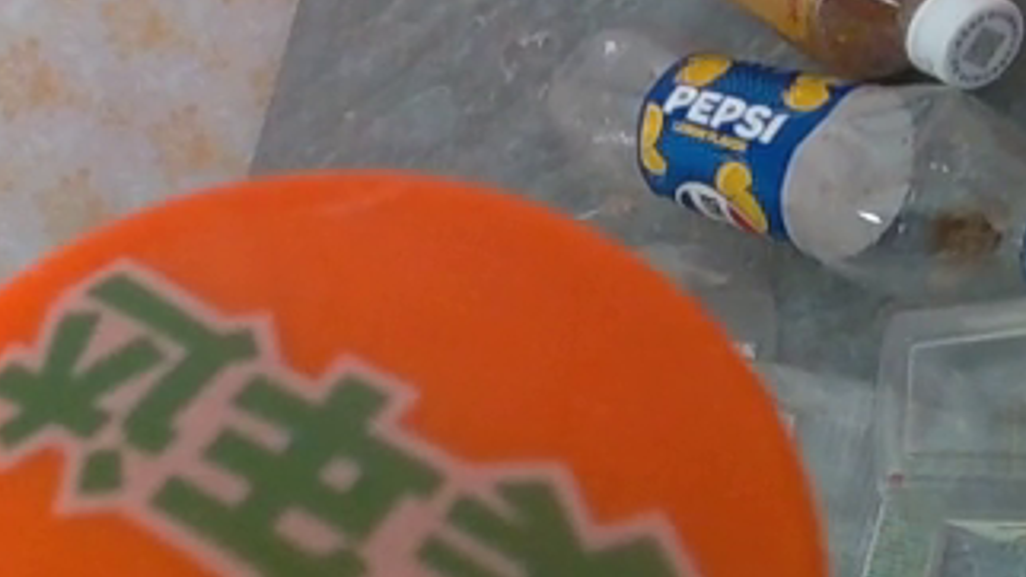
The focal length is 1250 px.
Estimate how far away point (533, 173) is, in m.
0.596
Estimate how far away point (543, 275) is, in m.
0.061
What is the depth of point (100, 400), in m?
0.056
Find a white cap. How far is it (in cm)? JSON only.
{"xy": [967, 27], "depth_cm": 37.1}
